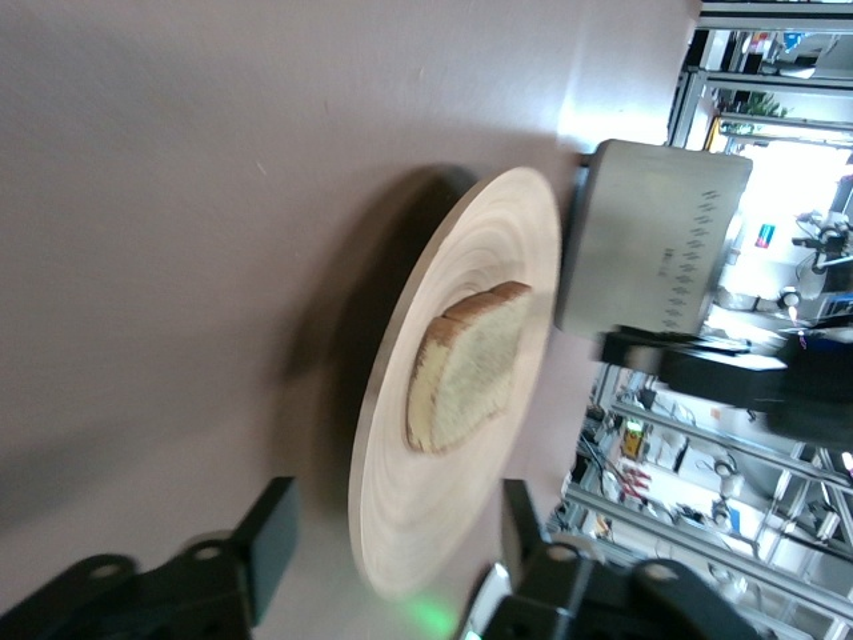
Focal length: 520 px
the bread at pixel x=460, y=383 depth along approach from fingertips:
13.6 cm
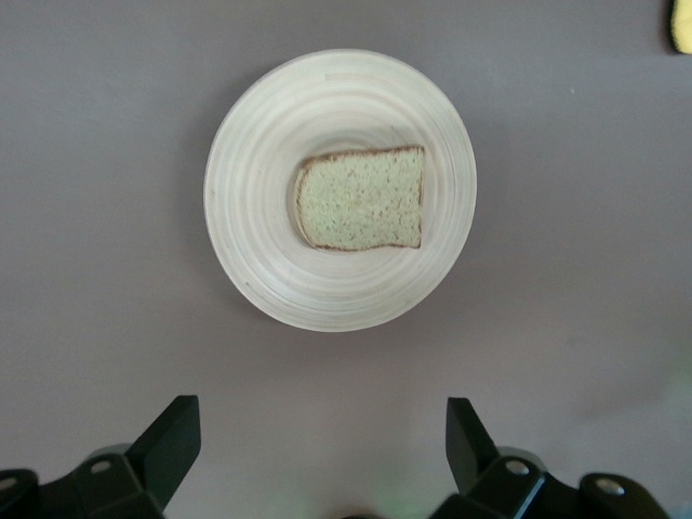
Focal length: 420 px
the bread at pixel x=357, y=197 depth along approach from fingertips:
30.9 cm
